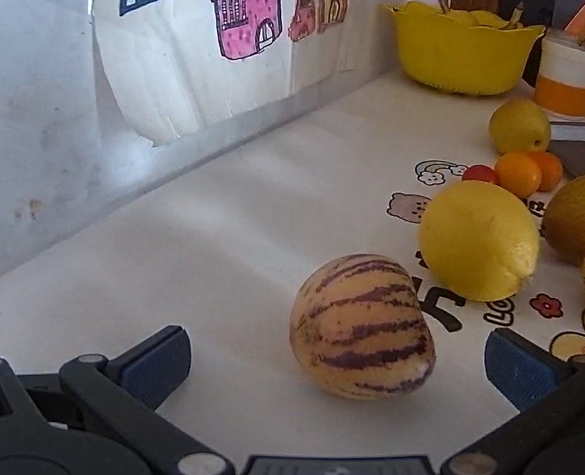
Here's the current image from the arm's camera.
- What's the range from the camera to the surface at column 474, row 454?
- 6.1 cm
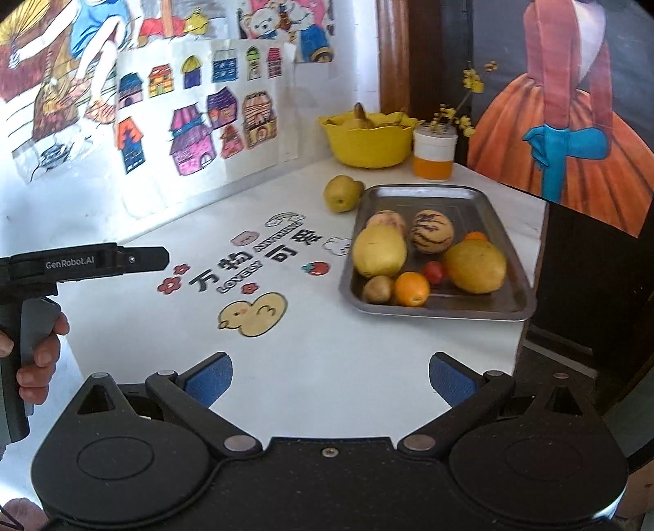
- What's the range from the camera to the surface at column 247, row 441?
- 5.4 cm
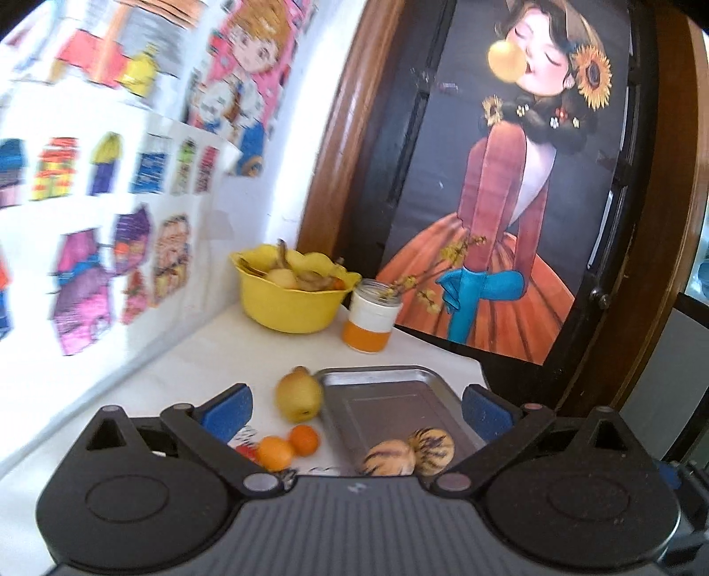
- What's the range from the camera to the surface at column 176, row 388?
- 32.8 cm
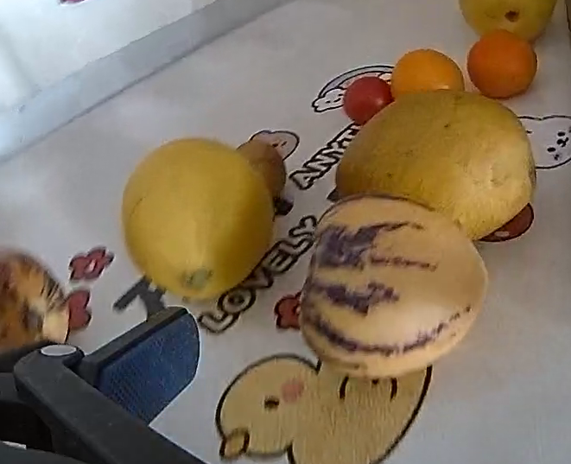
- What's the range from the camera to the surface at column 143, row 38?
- 39.1 cm
